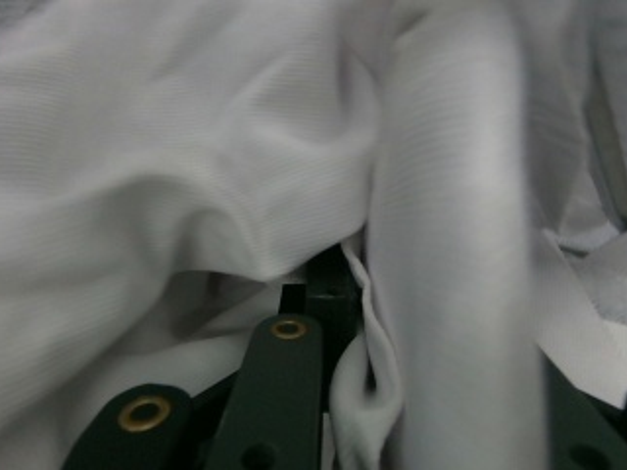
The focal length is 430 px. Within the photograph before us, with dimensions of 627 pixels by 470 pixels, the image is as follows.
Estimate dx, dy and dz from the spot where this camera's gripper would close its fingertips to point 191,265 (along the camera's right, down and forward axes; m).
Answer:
(-0.039, 0.000, -0.018)

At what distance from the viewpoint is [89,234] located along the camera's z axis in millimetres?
85

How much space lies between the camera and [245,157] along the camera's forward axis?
0.282 ft

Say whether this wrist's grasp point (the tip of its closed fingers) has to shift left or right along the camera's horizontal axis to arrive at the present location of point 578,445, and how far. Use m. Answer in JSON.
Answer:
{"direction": "right", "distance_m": 0.020}

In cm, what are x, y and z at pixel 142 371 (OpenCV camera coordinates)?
(-3.6, 2.9, 9.0)

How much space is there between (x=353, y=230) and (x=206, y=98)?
41mm

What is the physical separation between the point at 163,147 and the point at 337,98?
37mm

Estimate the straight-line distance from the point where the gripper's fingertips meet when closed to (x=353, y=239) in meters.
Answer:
0.025

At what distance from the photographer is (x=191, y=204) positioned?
0.285 ft

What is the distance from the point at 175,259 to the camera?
0.302 ft

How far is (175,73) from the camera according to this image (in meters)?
0.091

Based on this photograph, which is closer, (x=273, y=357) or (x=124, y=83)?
(x=273, y=357)

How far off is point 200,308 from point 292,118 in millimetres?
48

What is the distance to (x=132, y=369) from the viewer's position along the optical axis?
0.296ft

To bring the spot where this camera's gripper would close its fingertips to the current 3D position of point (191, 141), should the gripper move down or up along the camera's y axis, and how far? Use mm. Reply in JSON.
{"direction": "up", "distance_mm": 26}

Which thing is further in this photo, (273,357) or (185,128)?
(185,128)

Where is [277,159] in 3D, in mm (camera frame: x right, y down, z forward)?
(-7, -15, 84)

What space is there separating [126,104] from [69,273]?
37 mm

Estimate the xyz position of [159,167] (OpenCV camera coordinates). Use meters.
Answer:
(-0.031, -0.014, 0.087)

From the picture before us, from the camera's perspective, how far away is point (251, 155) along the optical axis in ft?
0.281

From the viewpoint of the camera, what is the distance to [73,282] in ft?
0.275

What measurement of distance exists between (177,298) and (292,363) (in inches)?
1.65

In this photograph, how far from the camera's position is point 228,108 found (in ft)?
0.288
